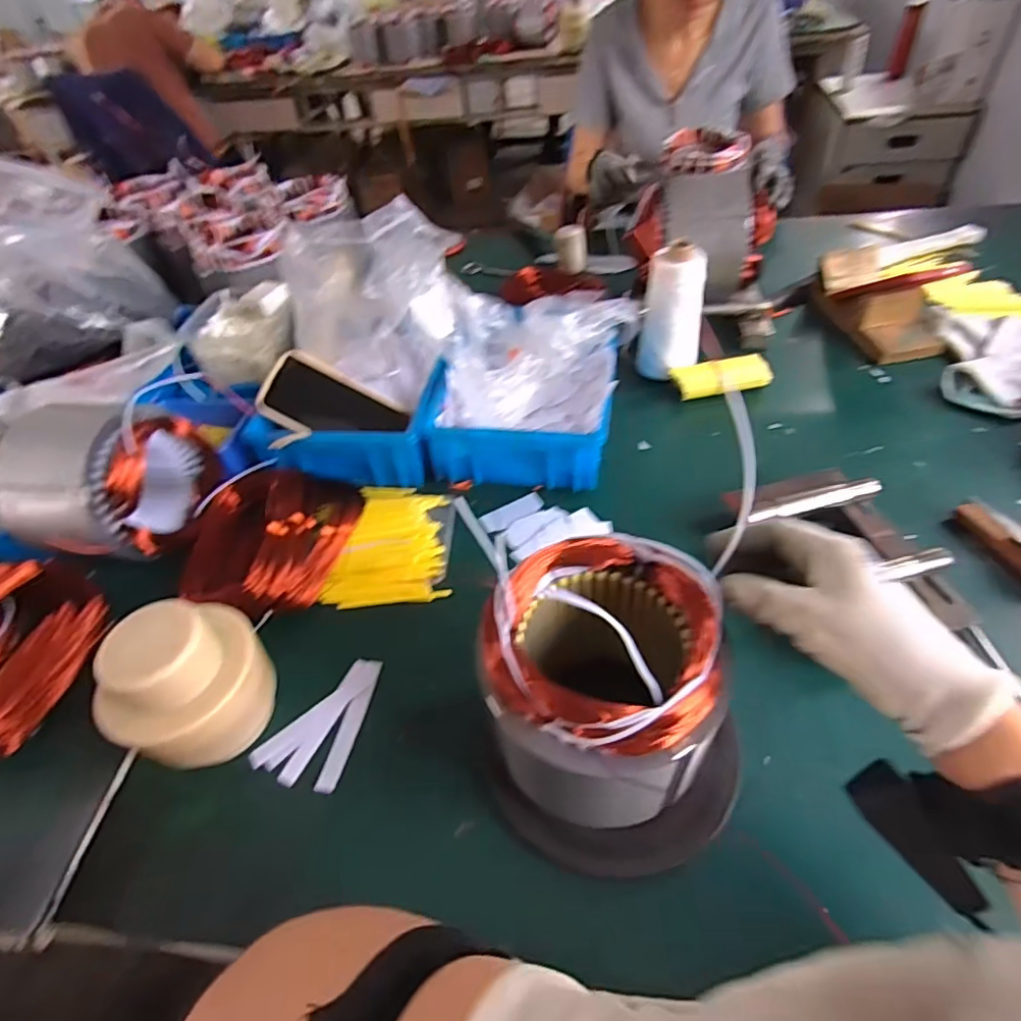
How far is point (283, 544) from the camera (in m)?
0.572
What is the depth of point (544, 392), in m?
0.645
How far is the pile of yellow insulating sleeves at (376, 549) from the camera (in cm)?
60.8
